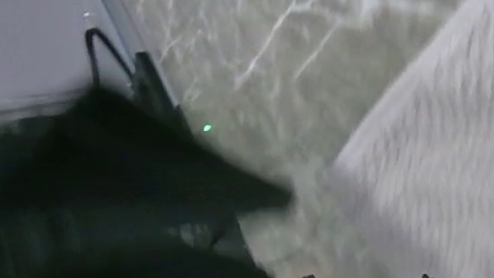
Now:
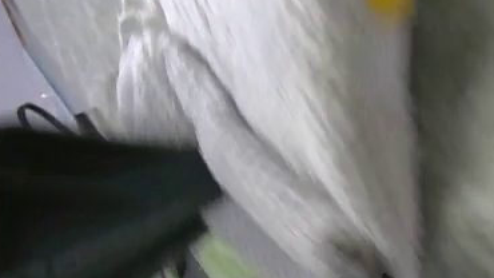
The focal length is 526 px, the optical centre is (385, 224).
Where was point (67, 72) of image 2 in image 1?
[145, 9]
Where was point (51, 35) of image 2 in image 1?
out of view
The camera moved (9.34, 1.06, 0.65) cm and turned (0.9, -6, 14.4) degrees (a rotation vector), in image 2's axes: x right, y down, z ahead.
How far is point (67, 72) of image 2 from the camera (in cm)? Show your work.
Same point in image 1: (145, 9)
Lens distortion: small
With the camera's turn undone = (145, 9) rotated by (-0.9, 6, -14.4) degrees = (167, 84)
Parallax in x = 167 - 67 = 100 px
Pixels from centre = 167 - 385 = -218 px
Depth = (focal length × move right - pixels from centre × move ahead) / parallax = (526 × 9.34 - (-218) × 0.65) / 100 = (4912.84 - (-141.7)) / 100 = 5054.54 / 100 = 50.5 cm
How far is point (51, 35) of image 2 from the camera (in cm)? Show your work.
Same point in image 1: out of view, so can't triangulate
Depth ≈ 46.5 cm
